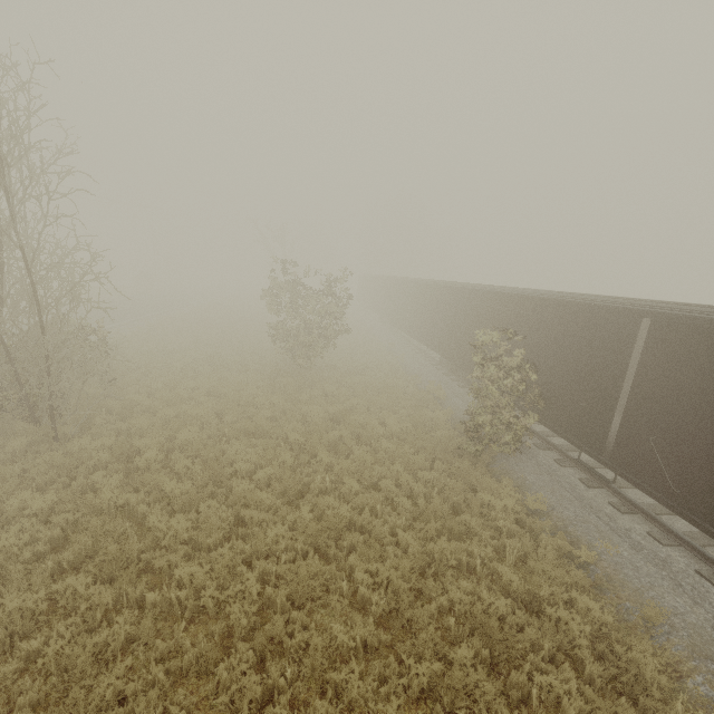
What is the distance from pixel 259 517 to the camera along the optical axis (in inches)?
292

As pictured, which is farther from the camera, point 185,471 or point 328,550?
point 185,471

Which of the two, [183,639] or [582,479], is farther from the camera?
[582,479]

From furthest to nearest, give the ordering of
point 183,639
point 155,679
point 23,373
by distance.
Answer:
point 23,373
point 183,639
point 155,679

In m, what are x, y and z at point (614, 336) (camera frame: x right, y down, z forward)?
(6.12, -0.49, 8.50)

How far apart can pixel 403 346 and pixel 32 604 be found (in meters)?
23.5

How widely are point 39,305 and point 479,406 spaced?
12.2m

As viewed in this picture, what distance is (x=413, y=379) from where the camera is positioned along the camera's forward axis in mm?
18641

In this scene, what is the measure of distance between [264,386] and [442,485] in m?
8.44

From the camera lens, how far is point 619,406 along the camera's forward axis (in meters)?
12.0

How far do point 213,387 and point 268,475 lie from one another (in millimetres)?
6777

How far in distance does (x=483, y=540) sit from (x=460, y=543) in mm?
833

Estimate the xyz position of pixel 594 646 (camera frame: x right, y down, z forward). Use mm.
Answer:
(3899, 4761, 5871)

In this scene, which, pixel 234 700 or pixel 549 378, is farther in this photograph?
pixel 549 378

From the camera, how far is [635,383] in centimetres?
788

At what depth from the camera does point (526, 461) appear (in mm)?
10984

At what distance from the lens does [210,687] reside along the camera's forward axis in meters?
4.66

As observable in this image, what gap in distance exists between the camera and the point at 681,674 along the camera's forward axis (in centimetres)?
538

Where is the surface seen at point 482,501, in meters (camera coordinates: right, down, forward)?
(3.16, 3.63, 8.98)

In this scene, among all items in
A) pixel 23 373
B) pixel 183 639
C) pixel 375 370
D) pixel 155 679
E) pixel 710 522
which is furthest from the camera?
pixel 375 370

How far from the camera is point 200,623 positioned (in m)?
5.57

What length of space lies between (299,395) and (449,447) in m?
6.15
